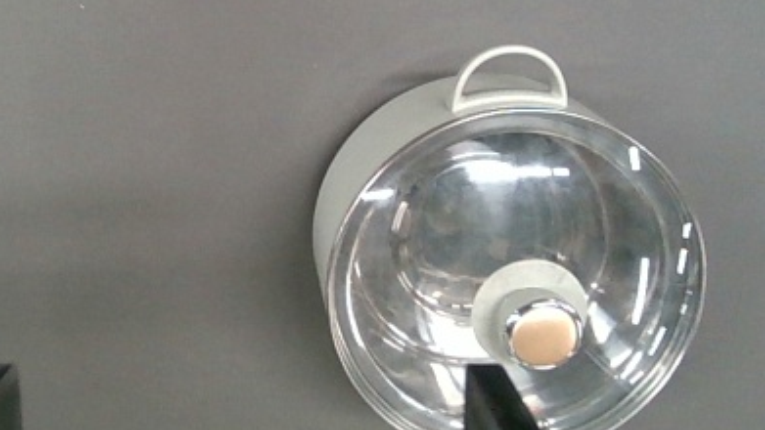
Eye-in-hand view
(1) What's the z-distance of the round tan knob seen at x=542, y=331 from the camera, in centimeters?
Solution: 42.2
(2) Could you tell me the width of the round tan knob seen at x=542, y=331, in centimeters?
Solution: 4.2
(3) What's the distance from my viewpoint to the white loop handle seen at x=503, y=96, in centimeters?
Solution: 46.8
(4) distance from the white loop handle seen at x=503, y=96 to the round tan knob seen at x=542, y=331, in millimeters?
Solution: 141
